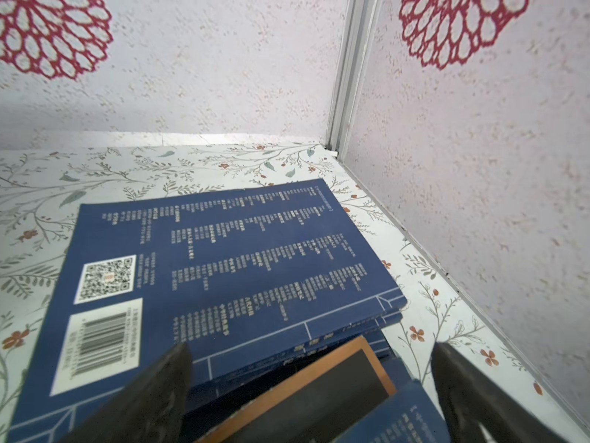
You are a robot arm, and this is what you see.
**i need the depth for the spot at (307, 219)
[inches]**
8.3 in

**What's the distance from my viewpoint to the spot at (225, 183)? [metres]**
0.365 m

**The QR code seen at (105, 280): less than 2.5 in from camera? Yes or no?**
no

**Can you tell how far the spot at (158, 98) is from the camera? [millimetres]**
433 mm

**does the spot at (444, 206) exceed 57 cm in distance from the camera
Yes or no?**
no

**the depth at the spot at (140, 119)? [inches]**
17.4 in

